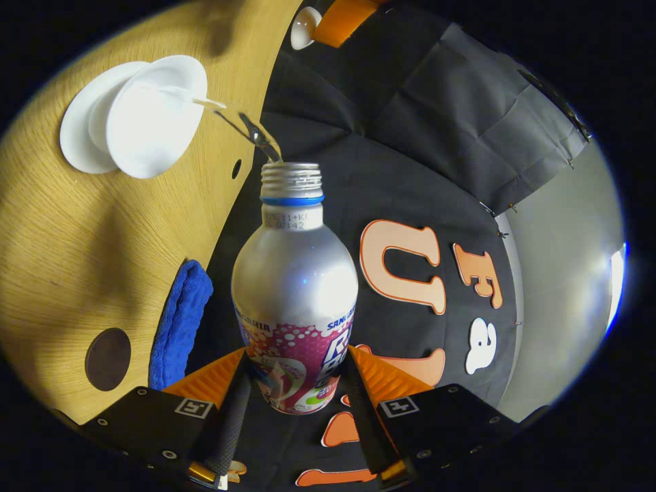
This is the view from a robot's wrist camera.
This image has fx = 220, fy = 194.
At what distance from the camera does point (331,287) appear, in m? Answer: 0.081 meters.
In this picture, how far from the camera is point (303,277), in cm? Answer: 7.6 centimeters.
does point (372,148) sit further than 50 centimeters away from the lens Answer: Yes.
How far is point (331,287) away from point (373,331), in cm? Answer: 46.0 centimeters.
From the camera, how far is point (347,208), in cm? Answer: 56.7 centimeters.
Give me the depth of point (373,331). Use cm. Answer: 47.7 centimeters.
